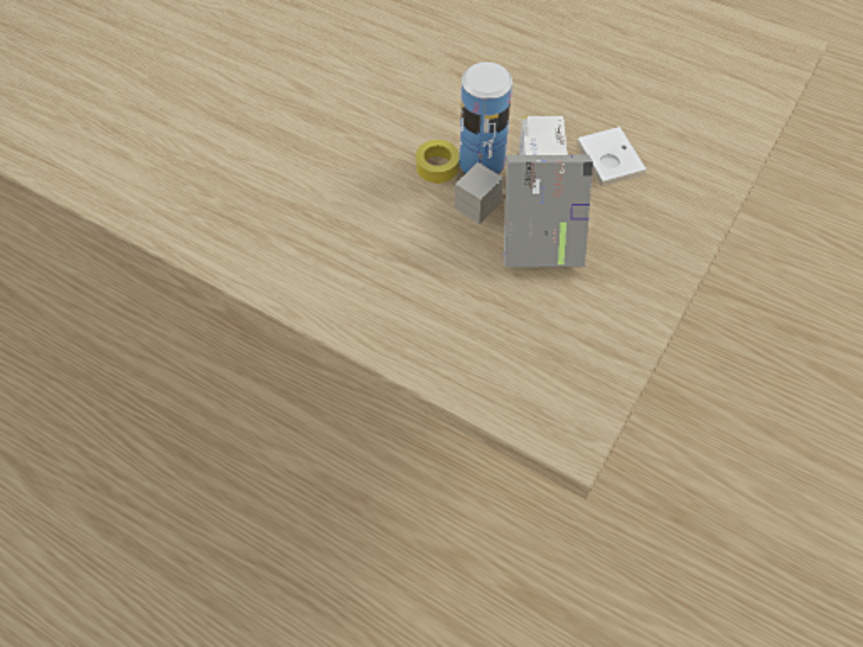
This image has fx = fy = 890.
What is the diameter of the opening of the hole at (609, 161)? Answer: 2.3 cm
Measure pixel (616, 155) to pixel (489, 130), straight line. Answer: 17.0 cm
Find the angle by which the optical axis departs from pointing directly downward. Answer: 32°
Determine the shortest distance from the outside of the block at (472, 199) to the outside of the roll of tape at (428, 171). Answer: 3.0 cm
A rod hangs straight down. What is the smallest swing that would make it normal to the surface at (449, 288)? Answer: 0°
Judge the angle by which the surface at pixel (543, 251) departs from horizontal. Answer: 59°
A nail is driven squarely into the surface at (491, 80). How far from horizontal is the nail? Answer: 90°
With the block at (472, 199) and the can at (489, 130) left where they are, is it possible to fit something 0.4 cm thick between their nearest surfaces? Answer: yes
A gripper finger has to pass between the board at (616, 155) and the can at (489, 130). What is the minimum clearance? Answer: 9.1 cm
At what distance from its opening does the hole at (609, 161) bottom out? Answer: 0.6 cm
